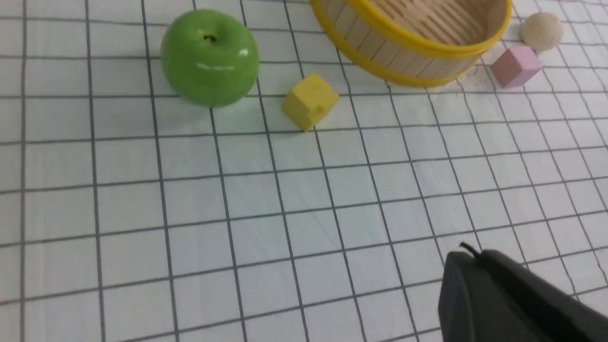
measured depth of point (332, 292) - 36.8 cm
nearer the camera, point (468, 40) or point (39, 14) - point (39, 14)
point (359, 99) distance to camera - 45.7 cm
measured depth of point (46, 164) - 33.3 cm
depth to point (133, 118) - 36.9 cm
point (30, 146) camera distance - 33.5 cm
3D distance between point (30, 146) and point (133, 118) - 7.9 cm
